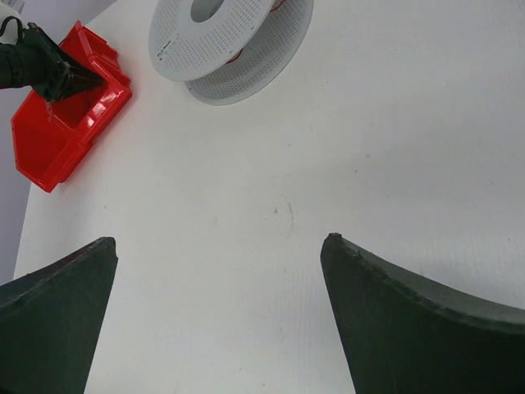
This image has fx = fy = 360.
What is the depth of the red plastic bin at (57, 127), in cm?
64.2
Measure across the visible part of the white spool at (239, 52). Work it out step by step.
True size ≈ 18.0 cm
Edges: (149, 52), (294, 52)
Size in the image = 294 - 149 = 145 px
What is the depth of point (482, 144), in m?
0.260
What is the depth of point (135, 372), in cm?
42.7
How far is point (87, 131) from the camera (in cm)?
56.8
